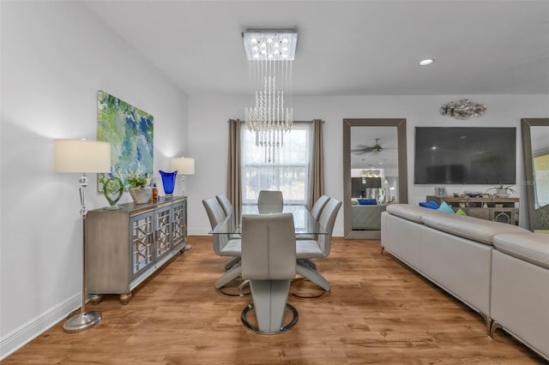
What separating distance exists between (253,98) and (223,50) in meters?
1.69

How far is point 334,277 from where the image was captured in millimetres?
2750

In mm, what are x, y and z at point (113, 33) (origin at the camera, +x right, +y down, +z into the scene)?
(-1745, -1615, 2582)

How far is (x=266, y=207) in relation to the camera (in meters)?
3.35

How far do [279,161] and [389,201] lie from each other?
223 cm

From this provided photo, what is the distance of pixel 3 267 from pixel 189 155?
3.34m

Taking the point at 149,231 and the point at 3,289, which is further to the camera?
the point at 149,231

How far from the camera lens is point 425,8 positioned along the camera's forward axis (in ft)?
7.27

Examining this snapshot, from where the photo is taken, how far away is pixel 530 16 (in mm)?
2334

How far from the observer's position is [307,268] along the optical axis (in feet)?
7.97

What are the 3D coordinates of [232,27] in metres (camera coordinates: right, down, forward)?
(-0.44, -1.63, 2.50)

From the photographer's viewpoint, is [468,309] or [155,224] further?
[155,224]

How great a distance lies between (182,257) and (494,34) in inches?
185

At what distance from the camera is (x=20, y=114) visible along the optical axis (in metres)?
1.64

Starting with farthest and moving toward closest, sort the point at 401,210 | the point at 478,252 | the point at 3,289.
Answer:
the point at 401,210 > the point at 478,252 > the point at 3,289

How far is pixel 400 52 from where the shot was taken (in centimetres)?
302

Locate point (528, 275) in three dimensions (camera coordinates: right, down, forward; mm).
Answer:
(1531, 560, 1433)

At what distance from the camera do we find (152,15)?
91.6 inches

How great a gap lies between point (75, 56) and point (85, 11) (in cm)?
49

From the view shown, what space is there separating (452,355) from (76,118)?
342cm

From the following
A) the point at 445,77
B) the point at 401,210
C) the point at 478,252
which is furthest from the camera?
the point at 445,77

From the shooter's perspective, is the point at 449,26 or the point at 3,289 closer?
the point at 3,289

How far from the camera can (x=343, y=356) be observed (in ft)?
5.04
